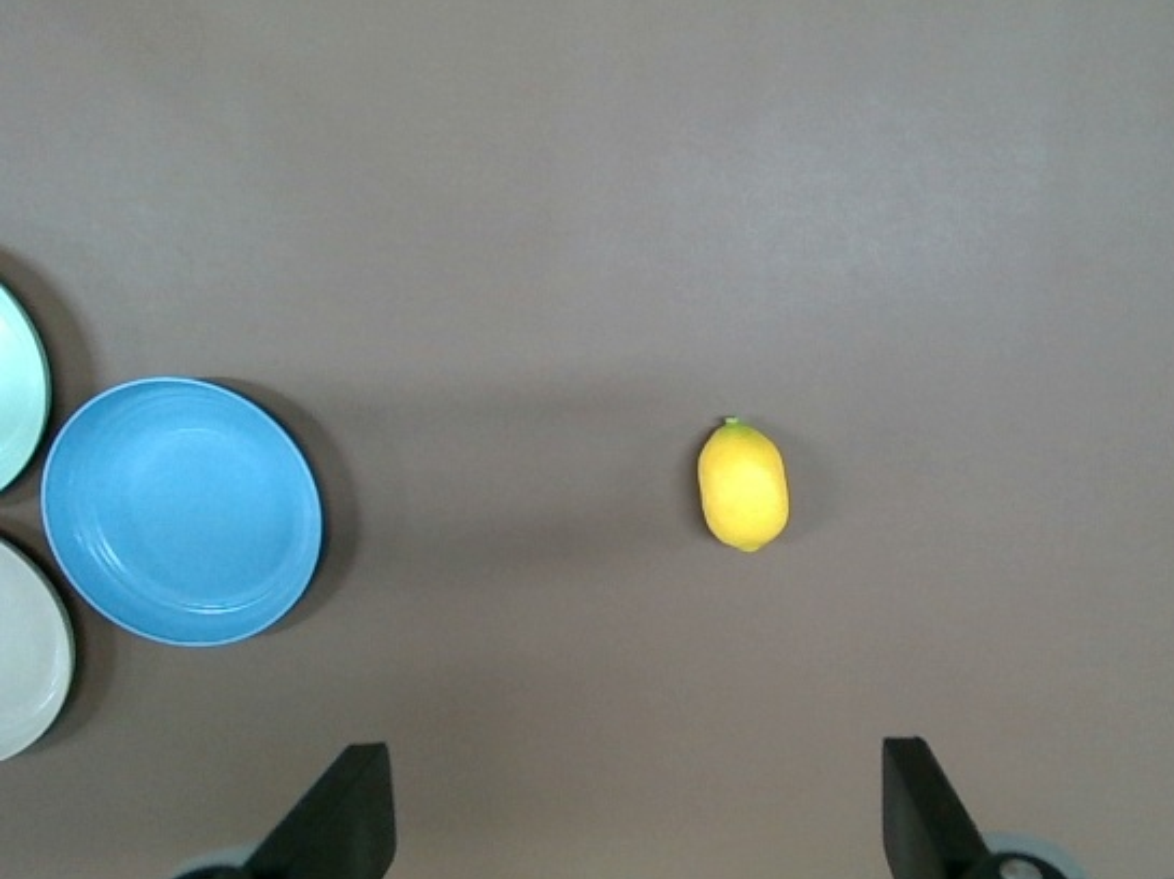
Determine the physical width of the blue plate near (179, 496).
19.3 cm.

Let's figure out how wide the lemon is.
5.6 cm.

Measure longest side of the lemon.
9.1 cm.

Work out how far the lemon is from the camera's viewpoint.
54.5 cm.

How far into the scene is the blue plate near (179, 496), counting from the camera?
59.8 cm.

